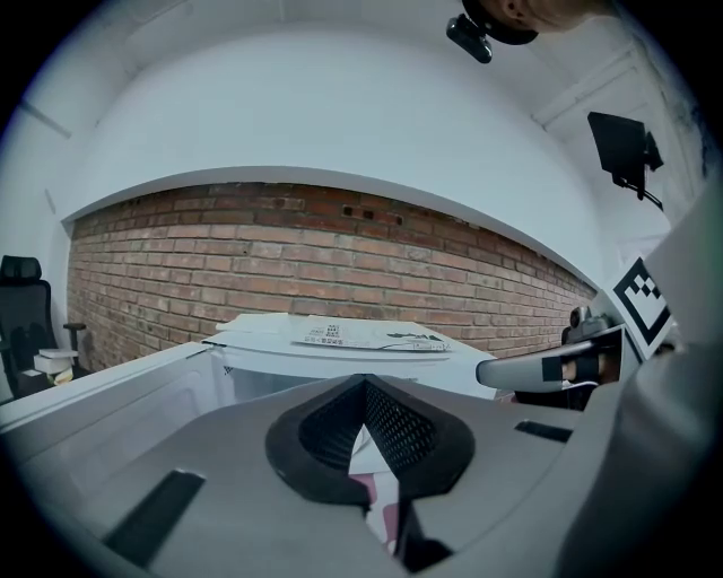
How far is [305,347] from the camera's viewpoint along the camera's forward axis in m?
0.214

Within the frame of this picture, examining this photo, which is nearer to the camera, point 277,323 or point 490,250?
point 277,323

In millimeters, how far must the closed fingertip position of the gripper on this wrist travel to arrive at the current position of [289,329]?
202

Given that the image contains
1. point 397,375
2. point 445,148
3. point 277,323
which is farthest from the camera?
point 445,148

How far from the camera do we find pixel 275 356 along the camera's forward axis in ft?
0.616

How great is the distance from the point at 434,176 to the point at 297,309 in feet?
2.078

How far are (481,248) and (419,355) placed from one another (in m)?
0.695

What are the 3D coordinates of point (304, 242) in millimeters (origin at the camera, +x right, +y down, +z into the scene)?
(-189, -152, 548)

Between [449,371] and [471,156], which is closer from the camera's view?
[449,371]

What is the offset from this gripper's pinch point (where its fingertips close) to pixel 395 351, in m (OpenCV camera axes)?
(0.041, 0.037, 0.118)

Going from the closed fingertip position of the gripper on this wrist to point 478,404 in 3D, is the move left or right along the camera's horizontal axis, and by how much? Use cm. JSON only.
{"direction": "right", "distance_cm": 4.5}

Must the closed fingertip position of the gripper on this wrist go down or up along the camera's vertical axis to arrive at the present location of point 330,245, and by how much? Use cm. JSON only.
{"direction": "up", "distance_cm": 19.5}

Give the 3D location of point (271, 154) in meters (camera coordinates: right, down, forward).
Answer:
(-0.266, -0.399, 0.399)

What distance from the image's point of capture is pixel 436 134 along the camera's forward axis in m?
0.478

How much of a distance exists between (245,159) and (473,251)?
916 millimetres

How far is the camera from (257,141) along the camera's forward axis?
15.31 inches

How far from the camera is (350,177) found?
0.459m

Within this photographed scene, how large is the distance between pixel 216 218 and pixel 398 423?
2.512 feet

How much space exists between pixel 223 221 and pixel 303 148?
383 mm

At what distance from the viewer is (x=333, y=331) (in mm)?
279

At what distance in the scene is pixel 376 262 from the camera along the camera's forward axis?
1.931 ft

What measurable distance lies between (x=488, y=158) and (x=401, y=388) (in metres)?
0.907

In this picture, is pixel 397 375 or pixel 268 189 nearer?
pixel 397 375

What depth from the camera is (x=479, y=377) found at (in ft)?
0.433

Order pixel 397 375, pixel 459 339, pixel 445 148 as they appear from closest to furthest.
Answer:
pixel 397 375
pixel 445 148
pixel 459 339

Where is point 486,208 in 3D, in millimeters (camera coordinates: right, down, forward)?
(466, -294, 516)

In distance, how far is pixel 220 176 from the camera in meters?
0.416
